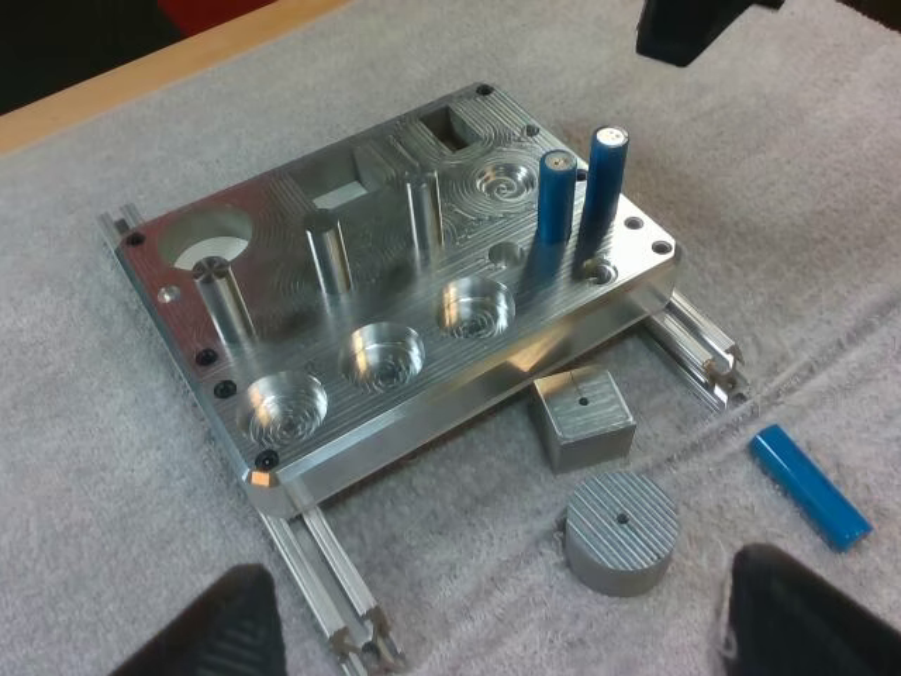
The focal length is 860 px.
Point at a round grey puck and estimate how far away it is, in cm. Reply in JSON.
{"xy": [621, 517], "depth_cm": 38.4}
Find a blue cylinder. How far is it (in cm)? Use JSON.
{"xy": [558, 168], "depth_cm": 41.1}
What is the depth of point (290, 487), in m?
0.377
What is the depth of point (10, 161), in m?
0.592
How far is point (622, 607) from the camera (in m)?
0.386
